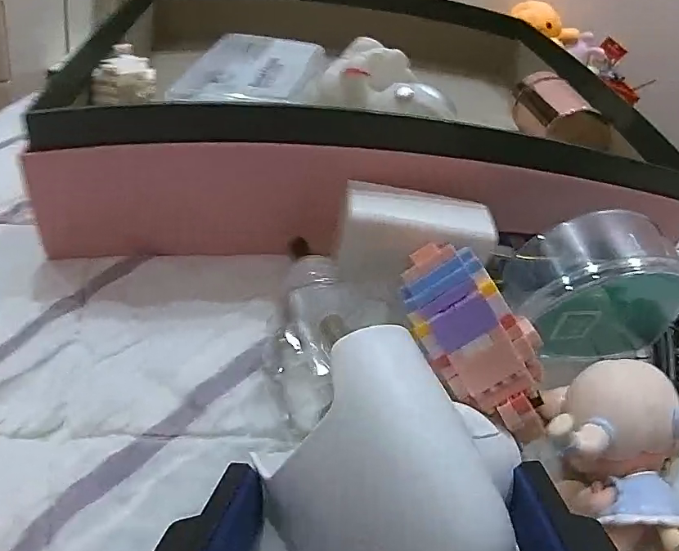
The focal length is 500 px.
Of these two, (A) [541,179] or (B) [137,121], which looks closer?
(B) [137,121]

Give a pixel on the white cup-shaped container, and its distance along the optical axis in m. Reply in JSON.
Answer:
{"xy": [393, 500], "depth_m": 0.087}

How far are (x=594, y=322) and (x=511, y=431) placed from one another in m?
0.061

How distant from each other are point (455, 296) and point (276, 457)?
0.061 meters

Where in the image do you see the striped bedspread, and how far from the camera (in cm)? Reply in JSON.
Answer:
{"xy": [24, 394], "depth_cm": 12.4}

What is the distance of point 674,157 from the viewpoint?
8.12 inches

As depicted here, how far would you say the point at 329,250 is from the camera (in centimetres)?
18.5

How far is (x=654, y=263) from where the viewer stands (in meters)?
0.145

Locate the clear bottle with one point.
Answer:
(311, 337)

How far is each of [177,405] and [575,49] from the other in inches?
50.39

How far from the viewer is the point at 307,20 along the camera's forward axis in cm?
33.1

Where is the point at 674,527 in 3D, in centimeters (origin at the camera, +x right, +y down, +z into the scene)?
(8.7, 6.3, 9.8)

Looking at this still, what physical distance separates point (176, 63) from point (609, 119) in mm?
269

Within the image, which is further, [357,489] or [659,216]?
[659,216]

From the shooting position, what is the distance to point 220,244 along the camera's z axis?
0.177m

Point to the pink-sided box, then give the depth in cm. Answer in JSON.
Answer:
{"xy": [196, 198], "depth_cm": 16.3}

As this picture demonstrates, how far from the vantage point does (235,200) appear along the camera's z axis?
0.545 feet

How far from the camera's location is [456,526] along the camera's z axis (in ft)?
0.267

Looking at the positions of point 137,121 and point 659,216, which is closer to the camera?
point 137,121

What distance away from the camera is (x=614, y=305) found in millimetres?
150

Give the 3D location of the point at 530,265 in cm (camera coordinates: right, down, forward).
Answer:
(6.3, -0.4, 16.0)
